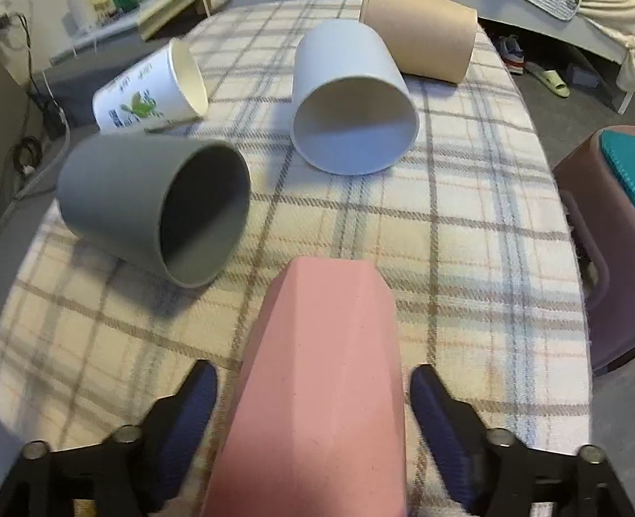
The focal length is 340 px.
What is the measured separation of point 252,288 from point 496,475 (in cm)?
14.0

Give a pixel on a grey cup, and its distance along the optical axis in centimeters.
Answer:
(154, 210), 12.3 centimeters

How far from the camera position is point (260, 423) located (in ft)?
0.29

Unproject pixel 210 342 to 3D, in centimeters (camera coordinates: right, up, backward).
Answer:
(-5.3, -4.1, -15.9)

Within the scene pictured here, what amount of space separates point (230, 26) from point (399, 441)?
482 mm

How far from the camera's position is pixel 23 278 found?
0.20 m

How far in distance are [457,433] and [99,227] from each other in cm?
17.0

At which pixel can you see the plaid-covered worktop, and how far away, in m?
(475,237), 0.175 m

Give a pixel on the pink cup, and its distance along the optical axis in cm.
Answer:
(323, 421), 8.5 cm

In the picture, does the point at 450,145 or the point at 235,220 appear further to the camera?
the point at 450,145

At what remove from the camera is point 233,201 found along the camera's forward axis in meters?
0.18

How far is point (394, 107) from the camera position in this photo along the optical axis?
16.9cm

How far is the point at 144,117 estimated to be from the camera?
0.733ft

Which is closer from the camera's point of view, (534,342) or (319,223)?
(534,342)

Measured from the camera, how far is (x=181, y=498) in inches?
4.65

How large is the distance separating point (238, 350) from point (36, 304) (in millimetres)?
164

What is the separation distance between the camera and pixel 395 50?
225mm

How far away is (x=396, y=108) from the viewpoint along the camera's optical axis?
0.17 meters

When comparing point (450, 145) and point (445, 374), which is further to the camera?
point (450, 145)

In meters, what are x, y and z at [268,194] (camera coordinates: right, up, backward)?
(-0.029, 0.039, -0.204)
